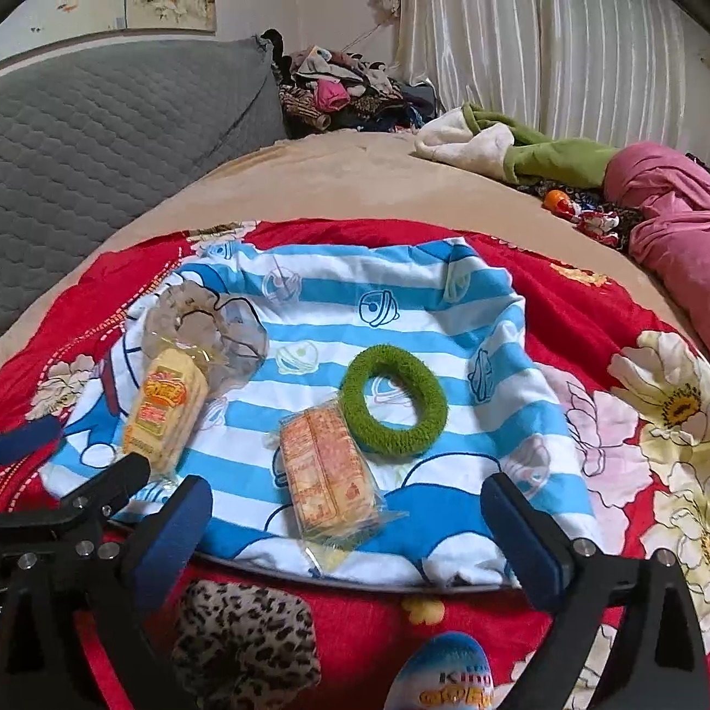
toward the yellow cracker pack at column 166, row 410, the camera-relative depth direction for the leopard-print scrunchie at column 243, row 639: farther
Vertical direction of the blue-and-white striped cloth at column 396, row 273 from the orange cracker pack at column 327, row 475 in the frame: up
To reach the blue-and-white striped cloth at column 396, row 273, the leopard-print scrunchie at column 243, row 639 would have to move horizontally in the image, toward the right.
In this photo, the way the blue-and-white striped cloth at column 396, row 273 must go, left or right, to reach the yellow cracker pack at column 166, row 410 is left.
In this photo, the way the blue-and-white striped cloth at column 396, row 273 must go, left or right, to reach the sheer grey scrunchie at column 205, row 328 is left.
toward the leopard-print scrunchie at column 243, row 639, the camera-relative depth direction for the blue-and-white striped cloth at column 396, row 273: closer
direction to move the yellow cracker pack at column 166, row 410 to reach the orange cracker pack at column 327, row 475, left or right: right
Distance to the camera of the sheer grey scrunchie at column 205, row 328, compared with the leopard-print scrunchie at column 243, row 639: farther.
